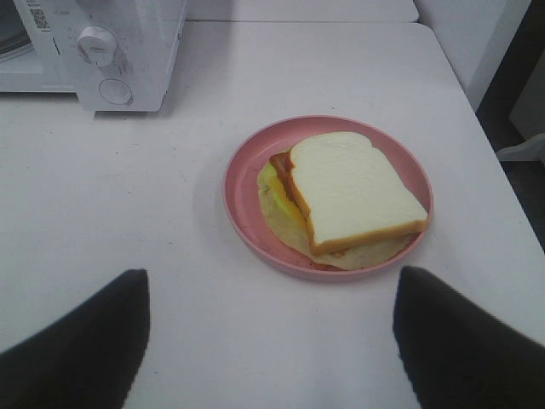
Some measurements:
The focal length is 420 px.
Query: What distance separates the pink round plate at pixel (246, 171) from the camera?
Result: 467 mm
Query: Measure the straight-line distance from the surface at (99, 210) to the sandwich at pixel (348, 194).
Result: 256 mm
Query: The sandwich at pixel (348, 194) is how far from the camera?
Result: 394 mm
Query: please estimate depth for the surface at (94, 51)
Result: 436 mm
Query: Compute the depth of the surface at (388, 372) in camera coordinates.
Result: 341 mm
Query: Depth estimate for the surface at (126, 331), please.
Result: 101 mm
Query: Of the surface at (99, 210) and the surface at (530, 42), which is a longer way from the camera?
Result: The surface at (530, 42)
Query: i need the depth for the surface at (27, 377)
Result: 68 mm
